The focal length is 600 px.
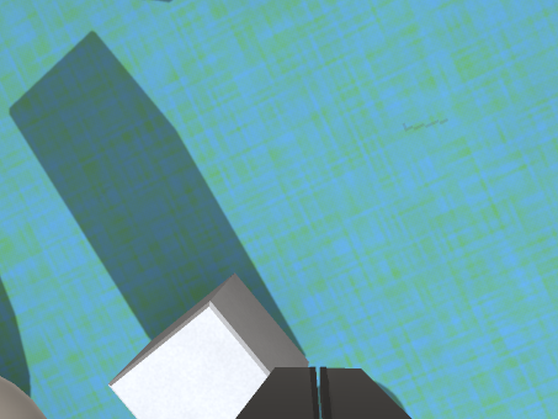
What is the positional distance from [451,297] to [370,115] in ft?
0.171

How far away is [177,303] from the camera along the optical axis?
0.166 m

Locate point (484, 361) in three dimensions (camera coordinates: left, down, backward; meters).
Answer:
(-0.054, 0.040, -0.158)

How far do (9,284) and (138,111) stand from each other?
2.43 inches

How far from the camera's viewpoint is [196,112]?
0.160 meters

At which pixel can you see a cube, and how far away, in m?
(207,361), 0.134 m

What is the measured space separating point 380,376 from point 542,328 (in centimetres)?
4.4

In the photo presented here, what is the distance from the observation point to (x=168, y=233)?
0.164 metres

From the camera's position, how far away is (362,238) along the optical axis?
159 mm

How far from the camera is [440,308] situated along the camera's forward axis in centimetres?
15.8

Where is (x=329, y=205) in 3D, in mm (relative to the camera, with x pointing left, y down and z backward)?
(-13, -1, -159)

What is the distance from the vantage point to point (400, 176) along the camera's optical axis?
0.512 ft

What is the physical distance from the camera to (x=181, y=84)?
160mm

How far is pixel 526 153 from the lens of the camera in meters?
0.152

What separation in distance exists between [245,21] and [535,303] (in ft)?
0.343
